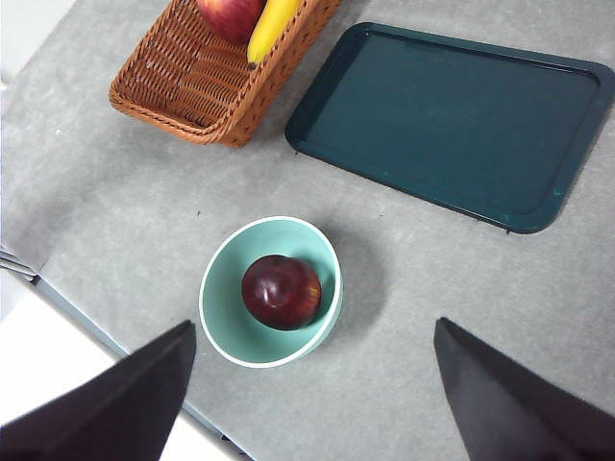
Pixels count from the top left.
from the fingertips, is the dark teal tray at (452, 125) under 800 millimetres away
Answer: Yes.
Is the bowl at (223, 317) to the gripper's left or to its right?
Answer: Left.
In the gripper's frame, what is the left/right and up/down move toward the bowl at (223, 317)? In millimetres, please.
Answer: Left 75 millimetres / down 121 millimetres.
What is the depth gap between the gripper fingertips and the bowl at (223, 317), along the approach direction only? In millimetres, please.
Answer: 197 millimetres.
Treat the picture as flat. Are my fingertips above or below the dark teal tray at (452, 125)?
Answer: Below.
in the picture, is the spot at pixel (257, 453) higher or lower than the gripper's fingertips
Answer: Lower.
